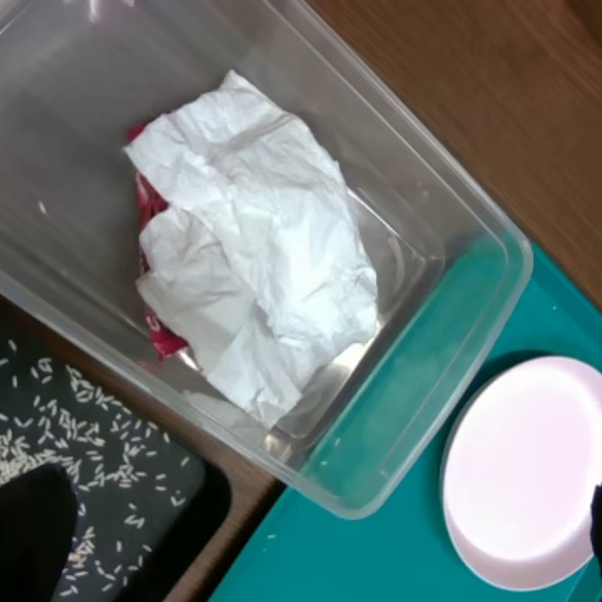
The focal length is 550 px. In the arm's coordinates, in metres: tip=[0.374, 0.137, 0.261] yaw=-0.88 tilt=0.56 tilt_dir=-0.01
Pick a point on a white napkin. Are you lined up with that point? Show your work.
White napkin: at (258, 283)
Going straight down, the gripper lands at: (187, 348)
Error right in the picture ≈ 0.038 m
Error up in the picture ≈ 0.036 m
Picture right, in the arm's axes = (cos(yaw), sin(yaw)) = (cos(-0.88), sin(-0.88)) = (0.637, -0.771)
Picture up, in the arm's axes = (-sin(yaw), cos(yaw)) = (0.771, 0.637)
Move = error right × picture right + error up × picture up = 0.038 × (0.637, -0.771) + 0.036 × (0.771, 0.637) = (0.052, -0.006) m
Target = tip + move = (0.374, 0.137) + (0.052, -0.006) = (0.426, 0.131) m
Length of the move = √(0.052² + (-0.006)²) = 0.052 m
Lined up (within 0.02 m)? 0.052 ≥ 0.02, so no
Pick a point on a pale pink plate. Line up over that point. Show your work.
Pale pink plate: at (540, 440)
Going straight down, the gripper lands at: (187, 348)
Error right in the picture ≈ 0.286 m
Error up in the picture ≈ -0.090 m
Picture right, in the arm's axes = (cos(yaw), sin(yaw)) = (cos(-0.88), sin(-0.88)) = (0.637, -0.771)
Picture up, in the arm's axes = (-sin(yaw), cos(yaw)) = (0.771, 0.637)
Move = error right × picture right + error up × picture up = 0.286 × (0.637, -0.771) + (-0.090) × (0.771, 0.637) = (0.113, -0.278) m
Target = tip + move = (0.374, 0.137) + (0.113, -0.278) = (0.487, -0.141) m
Length of the move = √(0.113² + (-0.278)²) = 0.300 m
Lined up already (within 0.02 m)? 0.300 ≥ 0.02, so no
